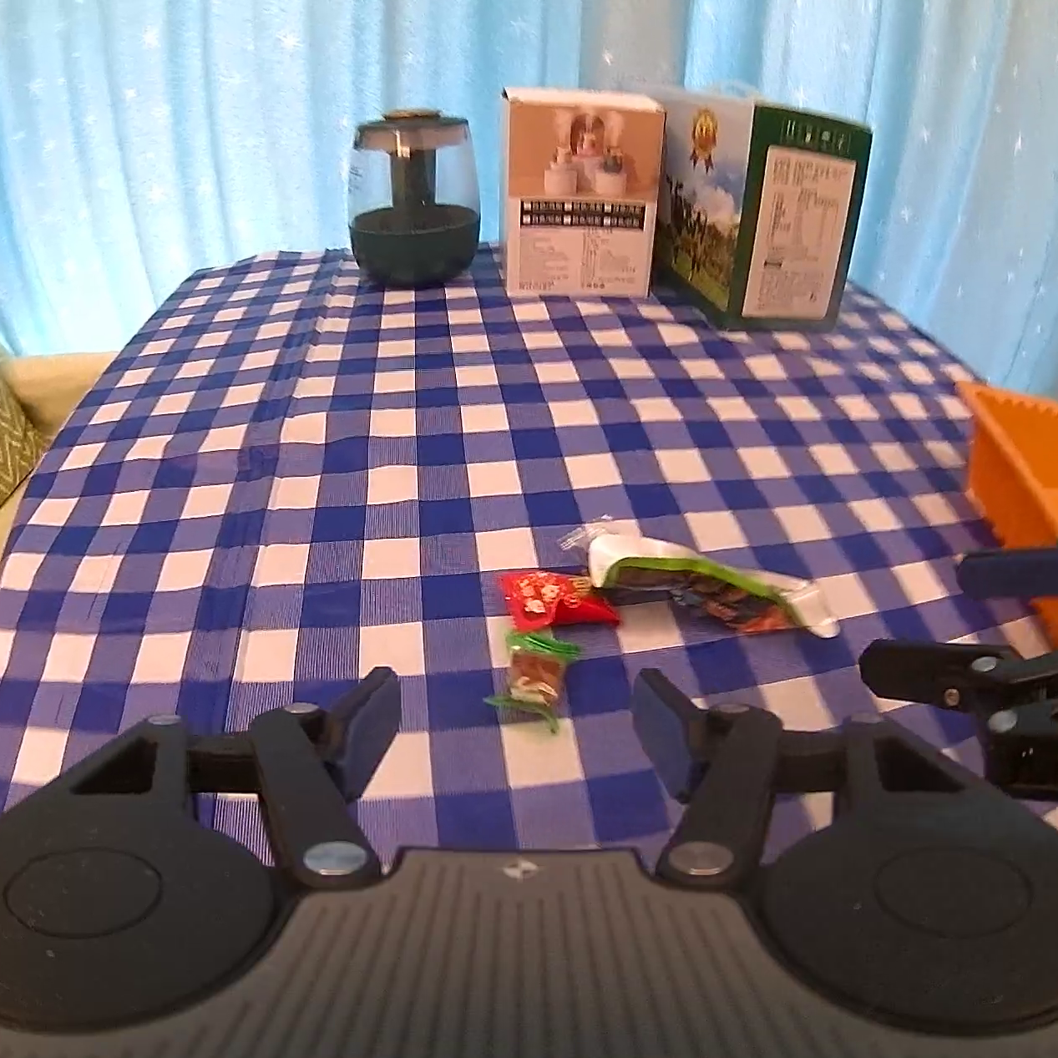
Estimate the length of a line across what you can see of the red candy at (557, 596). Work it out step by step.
Real span ~ 2.2 cm
Edge pixels: (556, 573), (560, 624)
Apparent span = sqrt((560 - 556)**2 + (624 - 573)**2) = 51 px
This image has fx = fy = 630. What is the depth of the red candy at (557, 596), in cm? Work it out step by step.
Distance = focal length * real span / apparent span = 630 * 2.2 / 51 = 27.2 cm
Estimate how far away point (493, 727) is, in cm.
23.4
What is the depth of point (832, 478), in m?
0.353
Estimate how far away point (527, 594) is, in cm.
26.5
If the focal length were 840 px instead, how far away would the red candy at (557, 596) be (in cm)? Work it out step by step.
Distance = focal length * real span / apparent span = 840 * 2.2 / 51 = 36.2 cm
